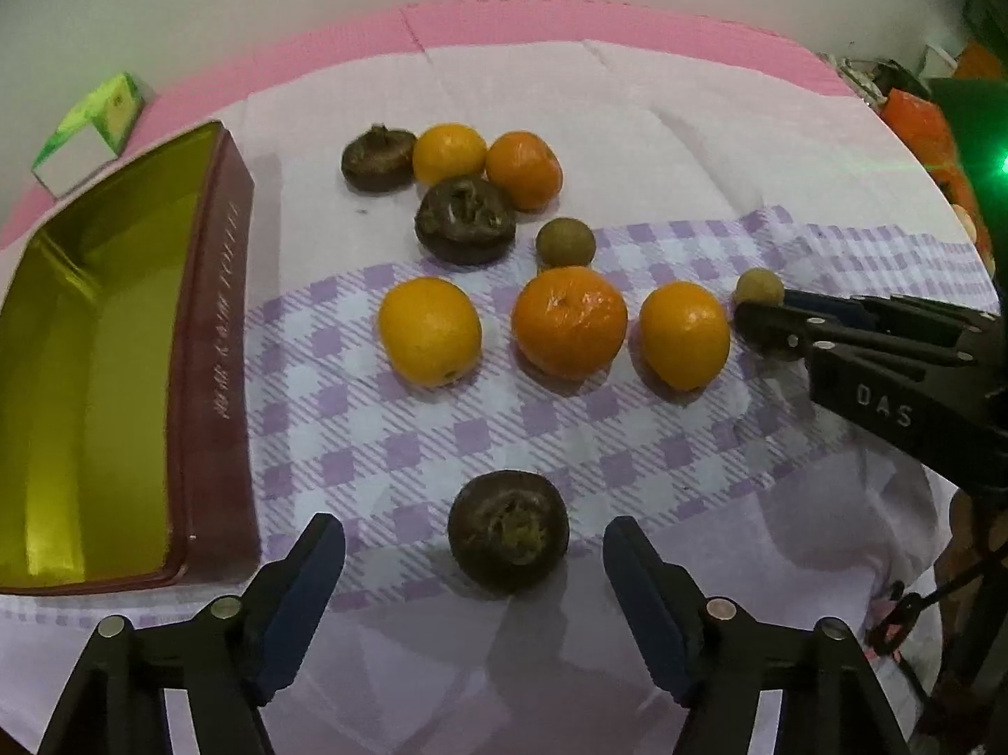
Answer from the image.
Operator: Suppose the wrist-camera picture is spun 180 degrees. Of the dark wrinkled fruit located at (507, 520) or the dark brown fruit located at (378, 160), which ends up closer to the image's bottom?
Robot: the dark brown fruit
Operator: Suppose the image is cut down the middle and the two halves trade places. Would the part of the tray located at (109, 438) then sit in the right-hand half?
Robot: yes
Operator: If x were measured rightward from the left edge, which of the tray located at (109, 438) and the image centre would have the higher x, the centre or the object?
Robot: the centre
